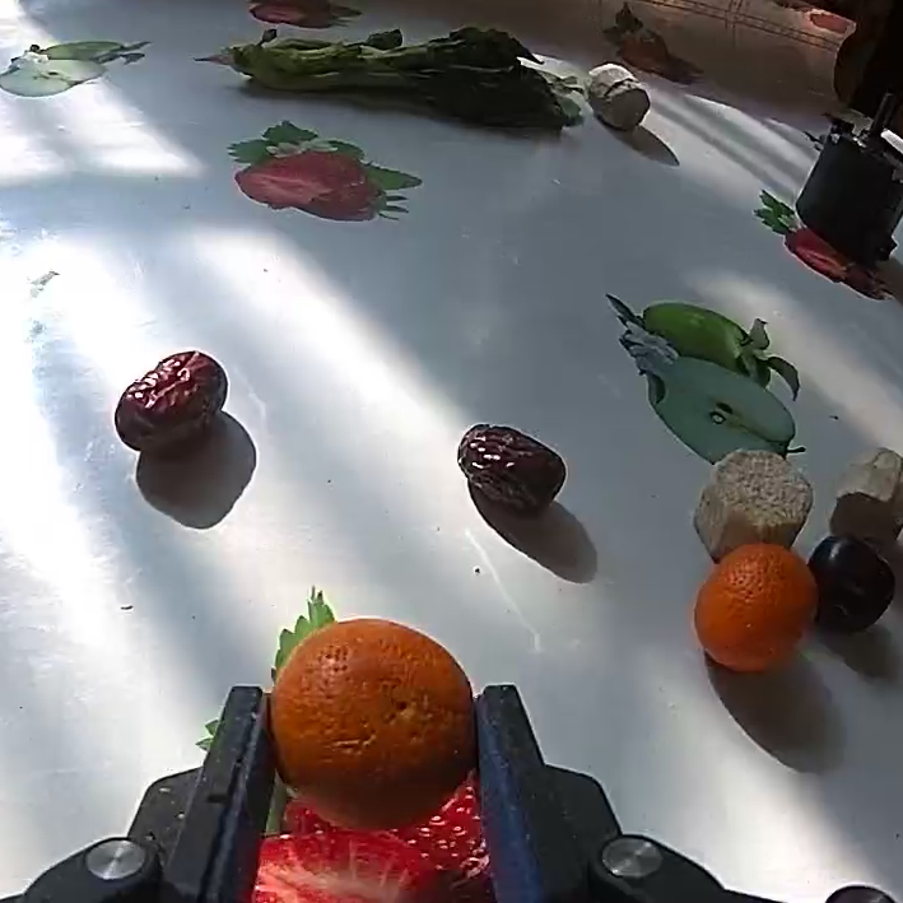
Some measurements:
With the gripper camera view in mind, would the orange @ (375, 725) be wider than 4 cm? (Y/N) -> N
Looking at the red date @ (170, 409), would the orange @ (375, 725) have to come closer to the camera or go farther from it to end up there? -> farther
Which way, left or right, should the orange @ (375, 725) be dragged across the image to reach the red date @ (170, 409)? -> left
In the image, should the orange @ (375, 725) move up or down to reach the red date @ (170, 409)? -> up
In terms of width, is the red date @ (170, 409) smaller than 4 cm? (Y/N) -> Y
